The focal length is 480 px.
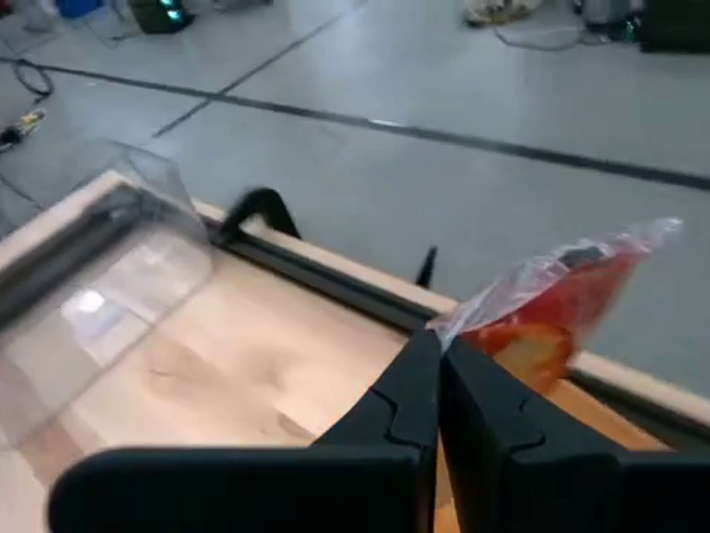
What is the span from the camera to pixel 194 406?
0.370m

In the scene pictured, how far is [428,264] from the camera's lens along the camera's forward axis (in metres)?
1.550

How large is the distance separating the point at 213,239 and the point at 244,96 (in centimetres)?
293.0

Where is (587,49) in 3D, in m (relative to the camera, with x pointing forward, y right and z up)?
(2.455, 1.239, 1.152)

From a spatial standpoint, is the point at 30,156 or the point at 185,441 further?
the point at 30,156

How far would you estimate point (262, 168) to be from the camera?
2.411 meters

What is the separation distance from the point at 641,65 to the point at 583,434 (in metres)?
2.715

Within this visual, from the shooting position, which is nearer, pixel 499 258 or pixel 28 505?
pixel 28 505

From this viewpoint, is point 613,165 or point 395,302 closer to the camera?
point 395,302

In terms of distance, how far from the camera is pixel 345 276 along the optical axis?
16.13 inches

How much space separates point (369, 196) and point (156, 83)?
256.3cm

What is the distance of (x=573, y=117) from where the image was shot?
2046 mm

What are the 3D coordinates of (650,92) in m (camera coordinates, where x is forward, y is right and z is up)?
(2.020, 1.306, 0.770)

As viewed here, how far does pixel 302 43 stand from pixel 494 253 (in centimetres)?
275.3

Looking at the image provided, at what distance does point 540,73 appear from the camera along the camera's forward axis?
2.407 meters

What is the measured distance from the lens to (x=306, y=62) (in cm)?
331.9

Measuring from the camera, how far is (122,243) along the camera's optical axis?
55.1cm
